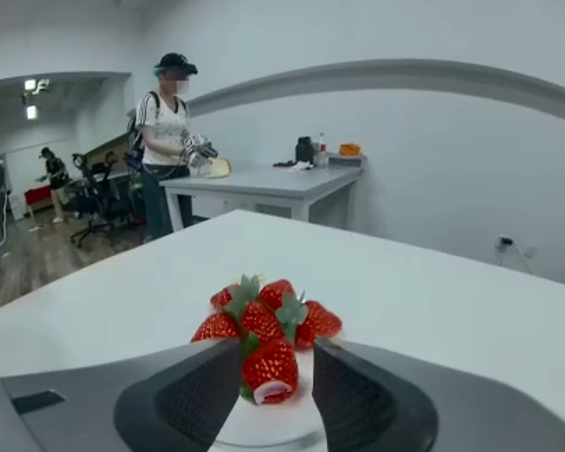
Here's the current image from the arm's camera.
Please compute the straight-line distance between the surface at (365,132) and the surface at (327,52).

66 cm

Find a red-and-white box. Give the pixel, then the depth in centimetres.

I can't find the red-and-white box in this picture.

